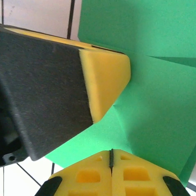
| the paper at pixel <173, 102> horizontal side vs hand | right |
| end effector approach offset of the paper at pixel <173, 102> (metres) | 0.012 |
